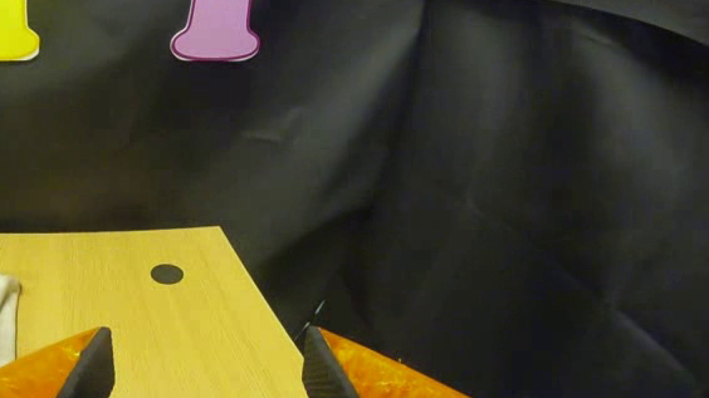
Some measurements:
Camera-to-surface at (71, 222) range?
65.3 centimetres.
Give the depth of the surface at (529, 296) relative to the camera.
66.6 centimetres.
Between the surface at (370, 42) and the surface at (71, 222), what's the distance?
77.5 centimetres.
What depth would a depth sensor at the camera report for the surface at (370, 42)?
85.1 centimetres.
